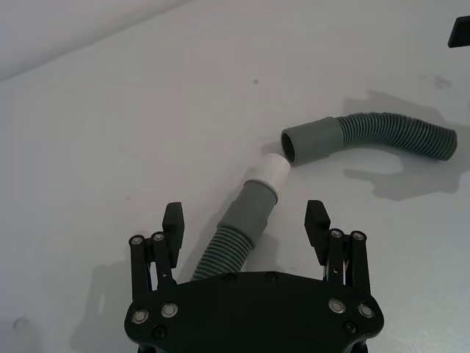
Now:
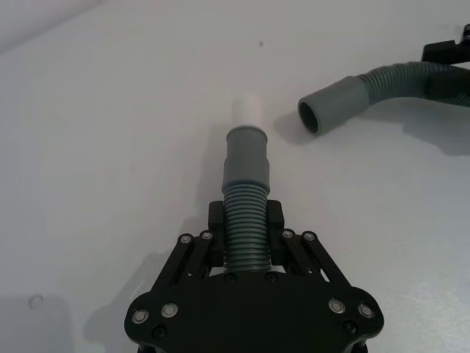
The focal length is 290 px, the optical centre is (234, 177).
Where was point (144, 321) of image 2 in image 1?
on the gripper
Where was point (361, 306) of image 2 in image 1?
on the gripper
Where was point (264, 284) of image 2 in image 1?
on the gripper
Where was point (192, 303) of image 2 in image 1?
on the gripper
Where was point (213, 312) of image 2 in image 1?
on the gripper
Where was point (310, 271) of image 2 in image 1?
on the gripper
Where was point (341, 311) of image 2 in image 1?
on the gripper
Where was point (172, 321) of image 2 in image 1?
on the gripper
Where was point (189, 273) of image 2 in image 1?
on the gripper
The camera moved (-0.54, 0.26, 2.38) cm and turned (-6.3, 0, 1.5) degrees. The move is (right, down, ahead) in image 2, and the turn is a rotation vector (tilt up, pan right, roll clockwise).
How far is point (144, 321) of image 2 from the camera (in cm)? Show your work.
In image 1: it moves with the camera, so can't triangulate
Depth ~ 9.5 cm
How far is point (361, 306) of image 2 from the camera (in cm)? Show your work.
In image 1: it moves with the camera, so can't triangulate
Depth ~ 9.7 cm
